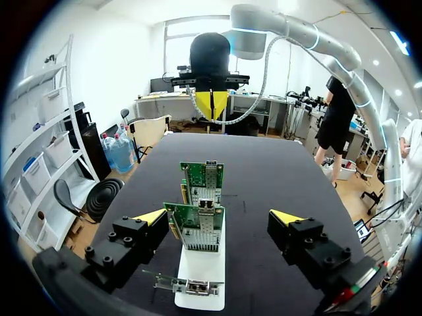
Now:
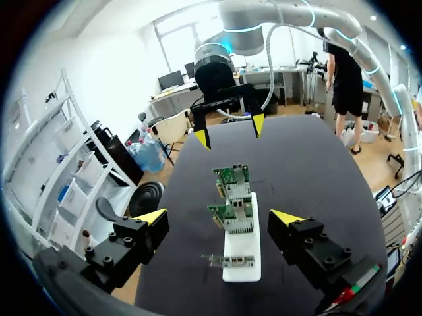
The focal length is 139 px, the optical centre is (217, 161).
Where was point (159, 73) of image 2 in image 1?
[153, 75]
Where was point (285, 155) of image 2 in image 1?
[263, 173]
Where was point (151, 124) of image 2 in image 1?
[131, 121]
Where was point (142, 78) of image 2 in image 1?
[136, 74]
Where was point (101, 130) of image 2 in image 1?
[82, 113]
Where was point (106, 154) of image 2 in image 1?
[79, 139]
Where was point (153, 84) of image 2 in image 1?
[144, 84]
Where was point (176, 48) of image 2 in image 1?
[177, 54]
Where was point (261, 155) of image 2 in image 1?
[236, 169]
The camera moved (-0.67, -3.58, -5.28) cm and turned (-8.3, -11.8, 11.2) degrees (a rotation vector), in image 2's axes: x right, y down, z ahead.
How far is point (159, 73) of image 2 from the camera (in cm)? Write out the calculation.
Same point in image 1: (153, 75)
Lens distortion: too large to triangulate
Depth by eye ≈ 265.1 cm
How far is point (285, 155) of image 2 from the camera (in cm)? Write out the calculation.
Same point in image 1: (263, 173)
Lens distortion: too large to triangulate
Depth by eye ≈ 42.4 cm
